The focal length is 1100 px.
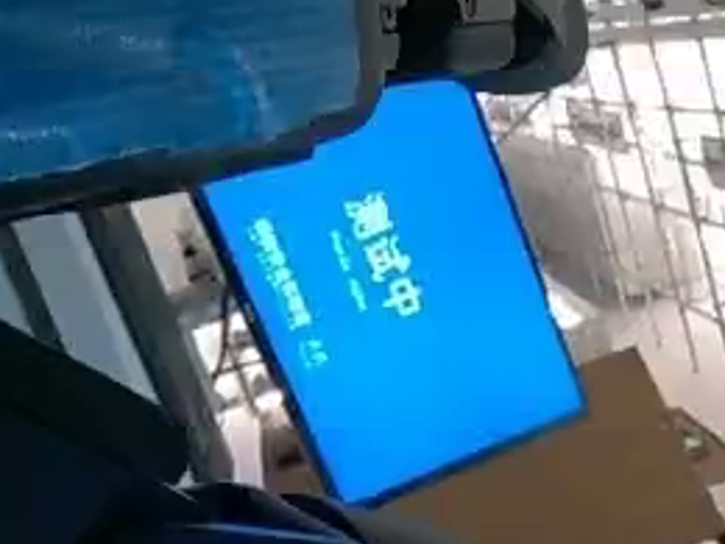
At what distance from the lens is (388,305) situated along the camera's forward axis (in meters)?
1.299

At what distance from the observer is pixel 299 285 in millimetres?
1271

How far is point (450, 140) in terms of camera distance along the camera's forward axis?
1.295 m

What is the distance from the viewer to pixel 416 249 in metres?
1.300

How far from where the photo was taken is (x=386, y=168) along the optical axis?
1.280 meters

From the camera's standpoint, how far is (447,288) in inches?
51.74

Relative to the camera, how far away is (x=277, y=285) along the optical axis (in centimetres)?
126.6

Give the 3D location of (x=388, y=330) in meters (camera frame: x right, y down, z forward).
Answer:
(0.032, 0.071, 1.303)

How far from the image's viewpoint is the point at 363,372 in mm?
1301

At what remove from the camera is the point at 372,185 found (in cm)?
127.9
